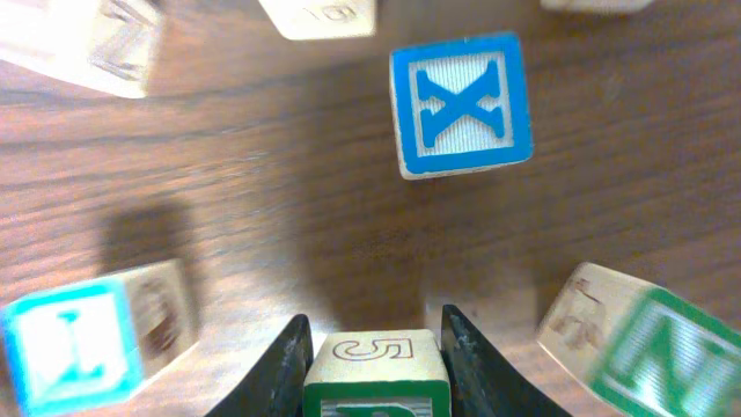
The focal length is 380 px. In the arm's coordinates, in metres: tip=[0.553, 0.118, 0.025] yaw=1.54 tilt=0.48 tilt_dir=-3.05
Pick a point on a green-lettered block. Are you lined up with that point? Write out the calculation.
Green-lettered block: at (373, 370)
Where the gripper would land: (366, 344)
Gap right in the picture ≈ 0.003 m
Gap up in the picture ≈ 0.000 m
Picture right, in the arm's axes = (cos(yaw), sin(yaw)) = (cos(1.54), sin(1.54)) = (0.031, 1.000)
Picture up, in the arm's axes = (-sin(yaw), cos(yaw)) = (-1.000, 0.031)
Move = gap right * picture right + gap up * picture up = 0.003 * (0.031, 1.000) + 0.000 * (-1.000, 0.031) = (0.000, 0.003) m
Target = tip + move = (0.553, 0.118) + (0.000, 0.003) = (0.553, 0.121) m
Distance to move = sqrt(0.000^2 + 0.003^2) = 0.003 m
Lined up (within 0.02 m)? 0.003 < 0.02, so yes
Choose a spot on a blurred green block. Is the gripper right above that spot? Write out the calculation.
Blurred green block: at (648, 346)
Where the gripper would land: (366, 344)
Gap right in the picture ≈ 0.066 m
Gap up in the picture ≈ 0.002 m
Picture right, in the arm's axes = (cos(yaw), sin(yaw)) = (cos(1.54), sin(1.54)) = (0.031, 1.000)
Picture up, in the arm's axes = (-sin(yaw), cos(yaw)) = (-1.000, 0.031)
Move = gap right * picture right + gap up * picture up = 0.066 * (0.031, 1.000) + 0.002 * (-1.000, 0.031) = (0.000, 0.066) m
Target = tip + move = (0.553, 0.118) + (0.000, 0.066) = (0.553, 0.184) m
Distance to move = sqrt(0.000^2 + 0.066^2) = 0.066 m
Lined up (within 0.02 m)? 0.066 >= 0.02, so no
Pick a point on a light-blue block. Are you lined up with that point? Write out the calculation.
Light-blue block: at (74, 346)
Where the gripper would land: (366, 344)
Gap right in the picture ≈ -0.074 m
Gap up in the picture ≈ -0.001 m
Picture right, in the arm's axes = (cos(yaw), sin(yaw)) = (cos(1.54), sin(1.54)) = (0.031, 1.000)
Picture up, in the arm's axes = (-sin(yaw), cos(yaw)) = (-1.000, 0.031)
Move = gap right * picture right + gap up * picture up = -0.074 * (0.031, 1.000) + (-0.001) * (-1.000, 0.031) = (-0.001, -0.074) m
Target = tip + move = (0.553, 0.118) + (-0.001, -0.074) = (0.552, 0.044) m
Distance to move = sqrt((-0.001)^2 + (-0.074)^2) = 0.074 m
Lined up (within 0.02 m)? 0.074 >= 0.02, so no
